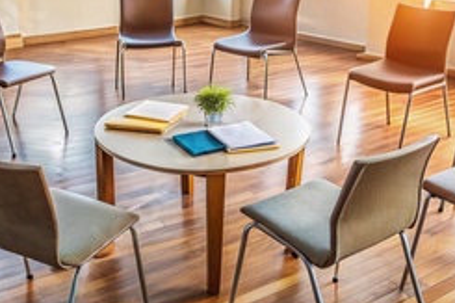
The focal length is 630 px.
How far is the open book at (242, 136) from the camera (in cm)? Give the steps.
Edge pixels: (207, 129), (278, 146)
True span ~ 29.1 cm
Apparent span = sqrt((278 - 207)**2 + (146 - 129)**2) = 73 px
Depth = focal length * true span / apparent span = 630 * 29.1 / 73 = 251.1 cm
